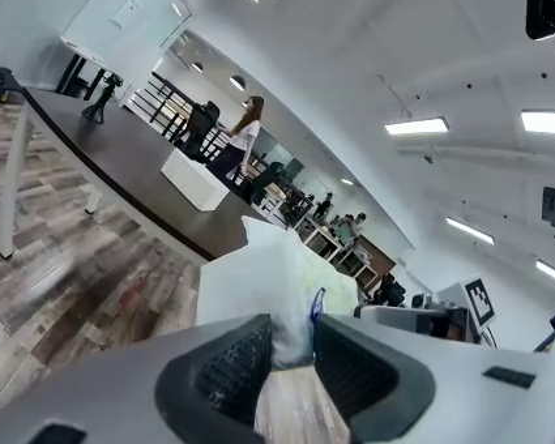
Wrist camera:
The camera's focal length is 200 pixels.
### Which object has the greater depth, the point at column 419, row 208 or the point at column 451, row 256?
point at column 419, row 208

### Next: the point at column 434, row 235 or the point at column 388, row 297, which is closer to the camera?
point at column 388, row 297

### Tell me the distance from the viewpoint to the point at column 388, row 193. In meters, please. A rough figure will do. Digits only.
4.5

### What is the direct line distance between the point at column 451, row 256 and the point at column 419, row 208? In meters, please. A rough figure will do. Digits only.
1.6

### How far away does the point at column 180, row 186 sit from the point where this was shot? In meters, please. A rough figure will do. Digits only.
0.7

